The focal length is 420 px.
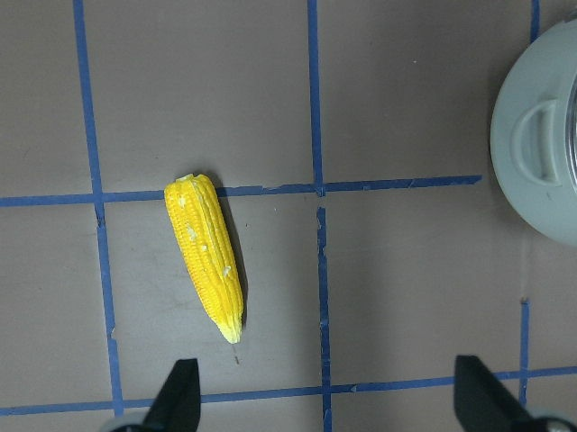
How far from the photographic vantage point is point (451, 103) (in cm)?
45.9

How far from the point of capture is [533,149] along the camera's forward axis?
364 mm

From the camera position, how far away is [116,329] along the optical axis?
0.469 m

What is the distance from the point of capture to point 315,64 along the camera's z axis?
0.446 metres

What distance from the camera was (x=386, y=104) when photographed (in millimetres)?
455

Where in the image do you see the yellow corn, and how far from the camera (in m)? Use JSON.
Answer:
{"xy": [206, 253], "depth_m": 0.416}

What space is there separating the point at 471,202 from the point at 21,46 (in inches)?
20.13

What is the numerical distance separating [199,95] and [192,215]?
132 mm

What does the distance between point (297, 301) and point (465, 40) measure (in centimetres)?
34.2

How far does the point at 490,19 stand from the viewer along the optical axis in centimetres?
45.0

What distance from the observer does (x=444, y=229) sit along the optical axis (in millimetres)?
476

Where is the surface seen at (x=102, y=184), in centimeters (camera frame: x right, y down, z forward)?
(-20.5, -3.3, 44.9)

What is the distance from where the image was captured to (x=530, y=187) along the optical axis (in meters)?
0.392

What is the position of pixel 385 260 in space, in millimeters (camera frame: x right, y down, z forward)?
(106, 52, 477)

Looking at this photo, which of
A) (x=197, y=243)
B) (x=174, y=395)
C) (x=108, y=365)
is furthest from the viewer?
(x=108, y=365)

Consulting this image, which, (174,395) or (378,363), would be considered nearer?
(174,395)

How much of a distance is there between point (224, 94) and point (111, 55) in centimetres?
12.2

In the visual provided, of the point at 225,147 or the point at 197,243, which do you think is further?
the point at 225,147
